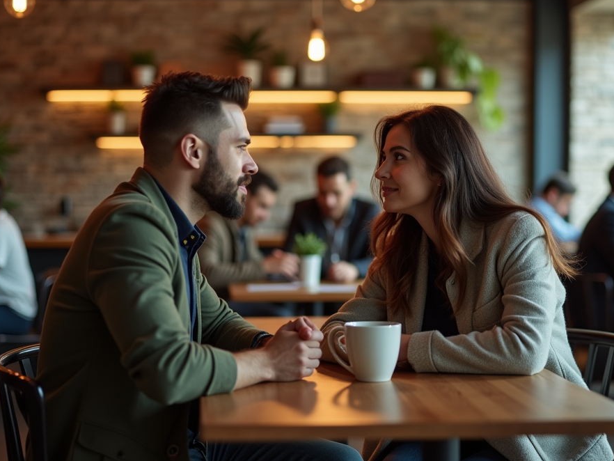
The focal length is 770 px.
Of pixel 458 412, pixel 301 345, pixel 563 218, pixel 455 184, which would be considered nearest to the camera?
pixel 458 412

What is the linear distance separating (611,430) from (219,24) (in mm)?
6415

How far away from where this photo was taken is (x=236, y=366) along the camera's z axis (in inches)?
54.4

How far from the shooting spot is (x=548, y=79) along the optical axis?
704 centimetres

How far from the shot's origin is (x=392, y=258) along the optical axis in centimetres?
192

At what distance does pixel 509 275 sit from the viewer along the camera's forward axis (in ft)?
5.41

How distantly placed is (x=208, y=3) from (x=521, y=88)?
9.96 feet

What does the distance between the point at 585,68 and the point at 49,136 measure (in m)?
4.95

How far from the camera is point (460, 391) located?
4.53 feet

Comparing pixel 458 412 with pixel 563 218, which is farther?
pixel 563 218

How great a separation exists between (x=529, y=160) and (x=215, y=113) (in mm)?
6062

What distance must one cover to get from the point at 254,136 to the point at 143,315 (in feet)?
18.7

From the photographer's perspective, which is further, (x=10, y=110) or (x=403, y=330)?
(x=10, y=110)

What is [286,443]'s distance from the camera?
176cm

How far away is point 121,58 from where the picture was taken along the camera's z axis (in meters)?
7.10

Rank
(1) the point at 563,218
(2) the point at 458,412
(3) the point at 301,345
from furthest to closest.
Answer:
(1) the point at 563,218, (3) the point at 301,345, (2) the point at 458,412

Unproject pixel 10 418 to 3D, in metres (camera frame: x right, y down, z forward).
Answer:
(-0.57, 0.36, 1.48)

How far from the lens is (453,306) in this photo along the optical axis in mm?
1747

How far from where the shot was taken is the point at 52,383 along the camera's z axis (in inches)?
56.6

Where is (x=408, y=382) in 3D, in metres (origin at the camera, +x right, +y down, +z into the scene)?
(0.19, 0.29, 1.47)

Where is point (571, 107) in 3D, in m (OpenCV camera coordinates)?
(2.41, -1.12, 6.95)

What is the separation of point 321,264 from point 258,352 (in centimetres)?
268
